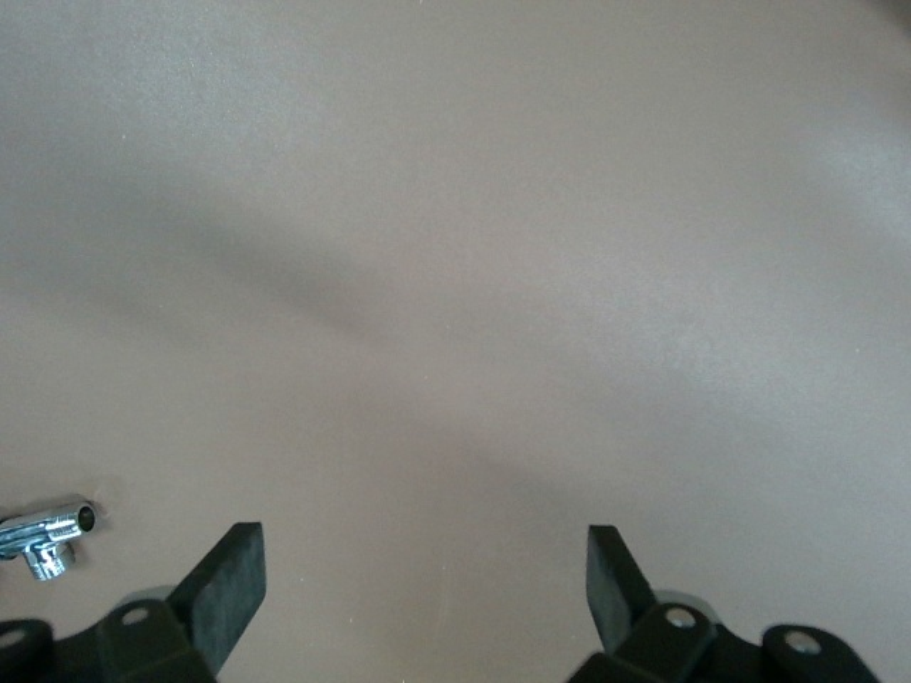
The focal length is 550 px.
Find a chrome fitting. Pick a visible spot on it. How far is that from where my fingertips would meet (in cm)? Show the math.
Where the fingertips would meet: pixel (425, 556), depth ≈ 16.4 cm
Chrome fitting: pixel (50, 530), depth ≈ 30.0 cm
Ahead = object depth - fingertip depth = 30.0 - 16.4 = 13.6 cm
Right of the fingertips ≈ -21.4 cm
Down from the fingertips ≈ 3.8 cm
Total distance = sqrt(ahead^2 + right^2 + down^2) = sqrt(13.6^2 + (-21.4)^2 + 3.8^2) = 25.6 cm
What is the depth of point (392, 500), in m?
0.331
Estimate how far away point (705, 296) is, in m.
0.315
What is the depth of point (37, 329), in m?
0.291
